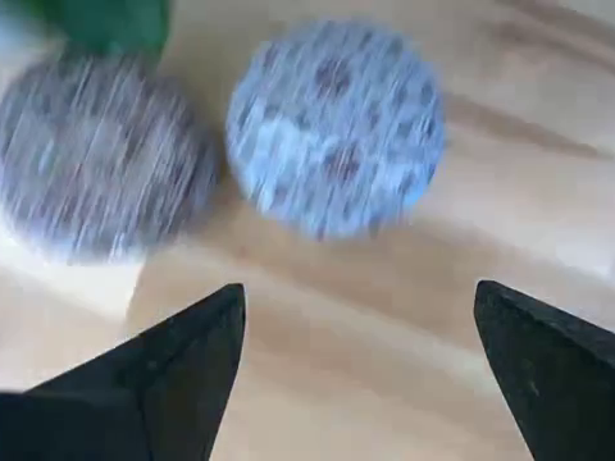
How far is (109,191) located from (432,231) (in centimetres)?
11.0

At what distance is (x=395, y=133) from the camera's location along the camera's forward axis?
0.371 ft

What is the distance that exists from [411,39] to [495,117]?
0.043 m

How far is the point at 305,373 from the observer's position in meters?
0.160

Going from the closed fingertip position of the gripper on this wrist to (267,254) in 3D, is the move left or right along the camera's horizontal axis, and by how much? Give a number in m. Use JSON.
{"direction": "left", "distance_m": 0.032}

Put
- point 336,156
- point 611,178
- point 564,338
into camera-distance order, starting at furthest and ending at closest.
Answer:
point 611,178 > point 336,156 > point 564,338

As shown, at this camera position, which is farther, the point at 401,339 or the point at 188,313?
the point at 401,339

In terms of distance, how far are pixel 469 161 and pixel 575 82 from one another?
50mm

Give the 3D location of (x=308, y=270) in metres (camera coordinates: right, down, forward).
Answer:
(0.001, 0.015, 0.159)

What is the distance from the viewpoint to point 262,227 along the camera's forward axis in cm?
16.0

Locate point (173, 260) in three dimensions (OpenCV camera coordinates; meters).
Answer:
(-0.051, 0.012, 0.163)

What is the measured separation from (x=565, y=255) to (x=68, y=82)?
17.4cm

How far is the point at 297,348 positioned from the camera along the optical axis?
16.0 cm

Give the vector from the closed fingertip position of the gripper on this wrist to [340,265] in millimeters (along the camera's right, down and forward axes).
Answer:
(-4, -5, 49)

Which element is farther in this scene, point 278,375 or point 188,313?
point 278,375

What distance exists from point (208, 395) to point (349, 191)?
2.47 inches

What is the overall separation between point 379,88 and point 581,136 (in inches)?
3.56

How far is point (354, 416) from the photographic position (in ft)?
0.521

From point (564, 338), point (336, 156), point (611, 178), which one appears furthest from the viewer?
point (611, 178)

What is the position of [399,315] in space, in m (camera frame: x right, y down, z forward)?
(0.035, 0.032, 0.156)

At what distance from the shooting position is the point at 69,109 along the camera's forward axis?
11.8 cm

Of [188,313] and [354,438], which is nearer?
[188,313]

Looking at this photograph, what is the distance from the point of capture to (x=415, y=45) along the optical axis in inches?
6.05

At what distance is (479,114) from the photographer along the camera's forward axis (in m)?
0.152

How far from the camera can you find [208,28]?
0.160 m

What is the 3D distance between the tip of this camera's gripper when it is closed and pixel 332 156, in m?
0.040

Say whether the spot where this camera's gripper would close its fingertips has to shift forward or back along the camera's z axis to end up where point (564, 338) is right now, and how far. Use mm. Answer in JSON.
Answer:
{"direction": "back", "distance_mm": 37}
